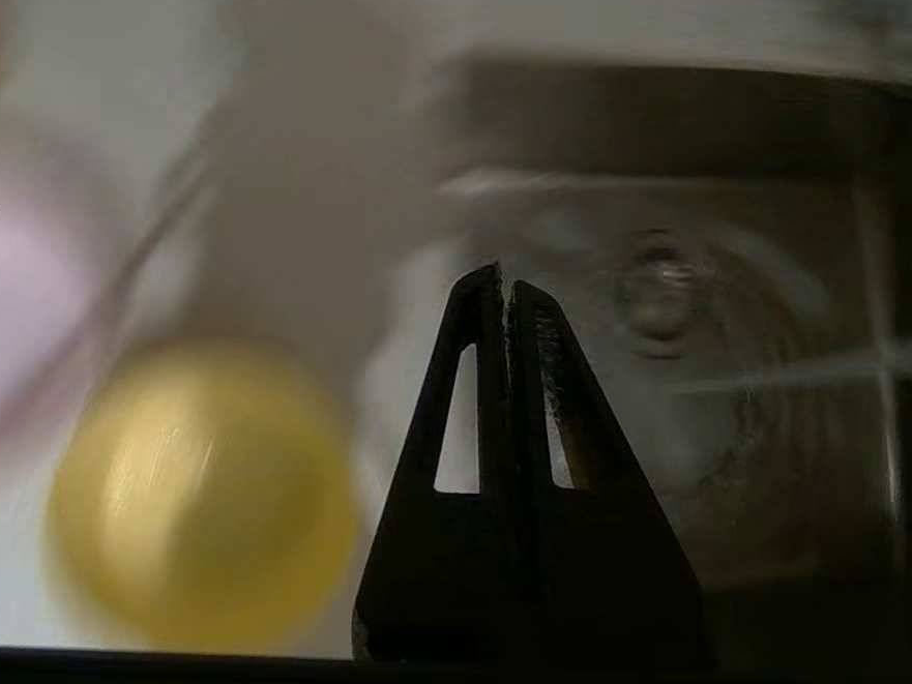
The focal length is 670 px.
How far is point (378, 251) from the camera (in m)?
0.347
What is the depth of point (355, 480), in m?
0.331
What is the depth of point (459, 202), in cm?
36.2
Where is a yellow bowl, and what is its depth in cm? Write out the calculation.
Pixel: (204, 511)
Edge pixels: (119, 619), (302, 374)
Size in the image = √((302 − 119)² + (619 − 374)²) = 306 px
True size ≈ 13.5 cm
Depth = focal length × true size ÷ size in the image = 670 × 13.5 ÷ 306 = 29.6 cm
